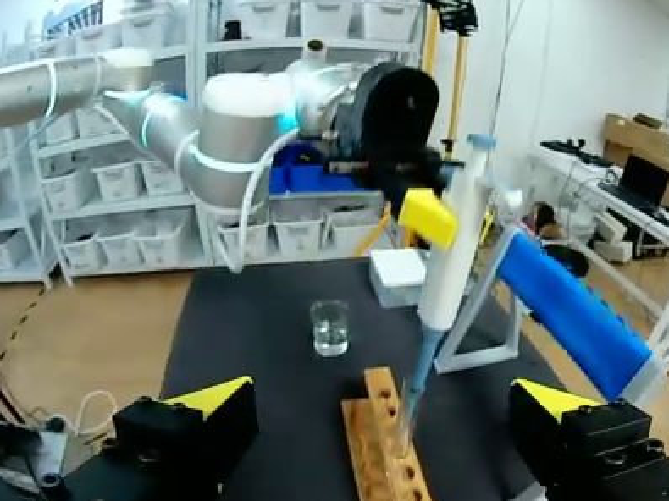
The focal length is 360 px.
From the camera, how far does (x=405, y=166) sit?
10.81 inches

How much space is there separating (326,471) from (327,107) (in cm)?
44.4

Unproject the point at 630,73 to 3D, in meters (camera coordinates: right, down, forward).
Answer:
(2.781, -1.787, 2.248)

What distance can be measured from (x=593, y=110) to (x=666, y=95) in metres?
1.345

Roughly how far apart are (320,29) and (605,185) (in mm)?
1886

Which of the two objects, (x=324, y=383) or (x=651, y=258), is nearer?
(x=324, y=383)

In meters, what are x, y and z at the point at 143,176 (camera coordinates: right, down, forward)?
(-1.202, -0.454, 1.968)

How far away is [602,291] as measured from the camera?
2021mm

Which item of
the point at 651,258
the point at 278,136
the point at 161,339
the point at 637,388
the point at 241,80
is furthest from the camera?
the point at 651,258

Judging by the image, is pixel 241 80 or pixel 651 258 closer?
pixel 241 80

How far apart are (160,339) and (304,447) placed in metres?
1.523

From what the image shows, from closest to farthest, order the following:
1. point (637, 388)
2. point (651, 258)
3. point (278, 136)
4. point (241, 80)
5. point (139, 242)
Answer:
point (637, 388)
point (241, 80)
point (278, 136)
point (139, 242)
point (651, 258)

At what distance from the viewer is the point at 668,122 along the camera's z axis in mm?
2498

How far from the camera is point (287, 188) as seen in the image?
1.935 meters

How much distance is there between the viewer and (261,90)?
363 millimetres

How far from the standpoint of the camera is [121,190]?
6.153 feet

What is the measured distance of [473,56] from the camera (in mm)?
2166

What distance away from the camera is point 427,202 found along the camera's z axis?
223 mm

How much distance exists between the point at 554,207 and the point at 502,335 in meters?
2.779

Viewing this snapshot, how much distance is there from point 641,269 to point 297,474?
3261 mm

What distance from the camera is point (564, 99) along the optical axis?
2.376 meters

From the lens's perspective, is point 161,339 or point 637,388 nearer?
point 637,388

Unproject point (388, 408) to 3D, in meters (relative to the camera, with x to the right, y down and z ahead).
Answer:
(0.064, 0.200, 0.417)
